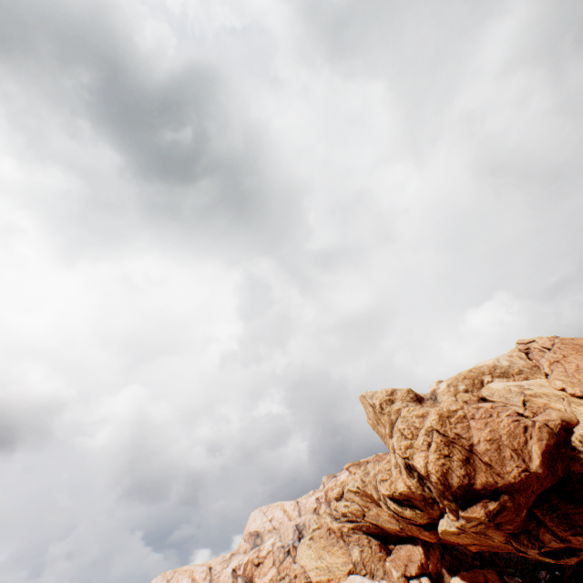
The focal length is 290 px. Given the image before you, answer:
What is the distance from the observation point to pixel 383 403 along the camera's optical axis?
60.4 metres

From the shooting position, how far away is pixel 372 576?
7231cm

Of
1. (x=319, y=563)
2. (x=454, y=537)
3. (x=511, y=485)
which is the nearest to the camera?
(x=511, y=485)

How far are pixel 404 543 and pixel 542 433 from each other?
5145 centimetres

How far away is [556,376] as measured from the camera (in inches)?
2014

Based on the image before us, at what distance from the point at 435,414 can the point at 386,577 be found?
2056 inches

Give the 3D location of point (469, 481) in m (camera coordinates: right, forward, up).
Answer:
(26.00, 42.56, -27.73)

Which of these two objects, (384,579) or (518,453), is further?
(384,579)

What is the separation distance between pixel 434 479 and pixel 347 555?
51727mm

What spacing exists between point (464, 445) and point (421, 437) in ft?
21.3

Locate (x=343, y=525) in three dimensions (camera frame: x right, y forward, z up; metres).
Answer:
(13.84, 77.00, -61.72)

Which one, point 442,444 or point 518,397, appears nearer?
point 442,444

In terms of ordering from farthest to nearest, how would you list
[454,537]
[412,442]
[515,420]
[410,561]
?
[410,561], [454,537], [412,442], [515,420]

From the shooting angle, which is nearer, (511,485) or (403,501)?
(511,485)

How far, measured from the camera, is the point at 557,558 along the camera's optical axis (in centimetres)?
4425

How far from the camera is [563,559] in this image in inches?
1734

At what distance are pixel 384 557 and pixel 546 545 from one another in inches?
1681

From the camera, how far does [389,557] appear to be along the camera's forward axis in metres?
68.4

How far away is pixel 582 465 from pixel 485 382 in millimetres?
17474

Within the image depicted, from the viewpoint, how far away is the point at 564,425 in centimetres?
4378

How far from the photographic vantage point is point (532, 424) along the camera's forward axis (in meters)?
43.0

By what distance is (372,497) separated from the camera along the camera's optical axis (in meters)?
73.1

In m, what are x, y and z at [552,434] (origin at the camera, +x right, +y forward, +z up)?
(37.58, 41.97, -20.66)
